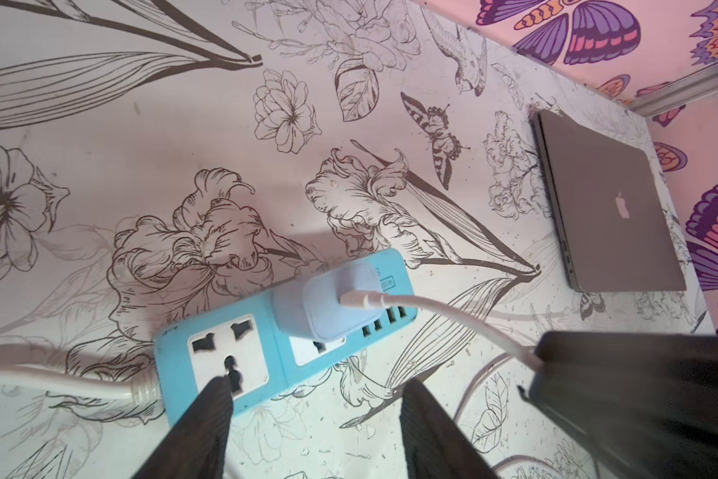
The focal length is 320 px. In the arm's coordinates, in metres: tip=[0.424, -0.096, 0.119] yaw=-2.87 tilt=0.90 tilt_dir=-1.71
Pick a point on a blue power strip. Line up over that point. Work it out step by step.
Blue power strip: at (230, 342)
Spot straight below the gripper: (248, 370)
Gap right in the image: about -0.010 m
Gap up in the image: about 0.012 m
Image right, in the arm's axes = (cos(yaw), sin(yaw)) = (cos(-2.87), sin(-2.87)) = (-0.963, -0.268)
Image up, in the arm's axes = (-sin(yaw), cos(yaw)) = (0.268, -0.963)
Move = gap right * image right + gap up * image up = -0.010 * (-0.963, -0.268) + 0.012 * (0.268, -0.963) = (0.013, -0.009) m
Goal = tip + move = (0.424, -0.096) + (0.013, -0.009) = (0.437, -0.105) m
Distance to move = sqrt(0.013^2 + (-0.009)^2) = 0.016 m
Already lined up (within 0.02 m)? 0.016 < 0.02, so yes
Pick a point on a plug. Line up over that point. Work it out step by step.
Plug: at (312, 317)
Spot straight below the gripper: (248, 370)
Gap right in the image: about 0.015 m
Gap up in the image: about 0.023 m
Image right, in the arm's axes = (cos(yaw), sin(yaw)) = (cos(-2.87), sin(-2.87)) = (-0.963, -0.268)
Image up, in the arm's axes = (-sin(yaw), cos(yaw)) = (0.268, -0.963)
Move = gap right * image right + gap up * image up = 0.015 * (-0.963, -0.268) + 0.023 * (0.268, -0.963) = (-0.008, -0.026) m
Goal = tip + move = (0.424, -0.096) + (-0.008, -0.026) = (0.416, -0.122) m
Distance to move = sqrt((-0.008)^2 + (-0.026)^2) = 0.027 m
Already lined up (within 0.02 m)? 0.027 >= 0.02, so no
